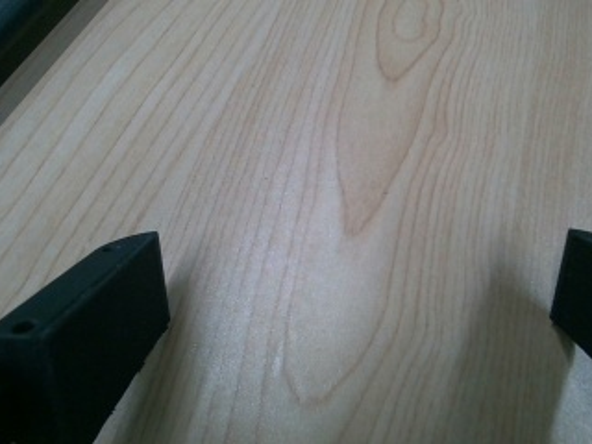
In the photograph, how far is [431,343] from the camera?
3.33 inches

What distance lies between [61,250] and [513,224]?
110mm

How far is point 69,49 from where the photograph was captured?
131 mm

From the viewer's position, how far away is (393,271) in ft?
0.303

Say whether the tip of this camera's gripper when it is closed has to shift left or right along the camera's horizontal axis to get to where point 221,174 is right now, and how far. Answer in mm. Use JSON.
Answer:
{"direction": "left", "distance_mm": 36}

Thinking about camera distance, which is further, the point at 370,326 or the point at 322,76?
the point at 322,76

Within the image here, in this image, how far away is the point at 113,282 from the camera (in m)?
0.064

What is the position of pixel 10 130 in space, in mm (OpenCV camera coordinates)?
(-81, -26, 116)

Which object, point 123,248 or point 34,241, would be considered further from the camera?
point 34,241

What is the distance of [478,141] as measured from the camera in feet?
0.355

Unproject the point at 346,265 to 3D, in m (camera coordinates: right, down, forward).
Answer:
(0.012, 0.010, 0.093)

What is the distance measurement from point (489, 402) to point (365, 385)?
0.082ft

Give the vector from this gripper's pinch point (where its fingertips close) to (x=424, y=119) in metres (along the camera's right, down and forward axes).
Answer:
(0.021, -0.036, 0.001)

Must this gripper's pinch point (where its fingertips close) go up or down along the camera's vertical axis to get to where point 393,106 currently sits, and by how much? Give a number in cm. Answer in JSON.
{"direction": "up", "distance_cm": 4.0}

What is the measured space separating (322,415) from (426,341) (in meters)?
0.027

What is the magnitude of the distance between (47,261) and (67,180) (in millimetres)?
23

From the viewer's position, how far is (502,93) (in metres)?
0.116

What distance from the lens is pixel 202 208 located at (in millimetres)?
102

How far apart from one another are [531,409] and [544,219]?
0.045m

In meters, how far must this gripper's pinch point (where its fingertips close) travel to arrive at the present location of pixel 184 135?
0.056

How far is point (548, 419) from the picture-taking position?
77 mm

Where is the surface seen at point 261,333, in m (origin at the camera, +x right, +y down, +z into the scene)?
(-0.007, 0.024, 0.087)

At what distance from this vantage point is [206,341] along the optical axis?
8.7 centimetres

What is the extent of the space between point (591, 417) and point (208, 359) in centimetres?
7.8
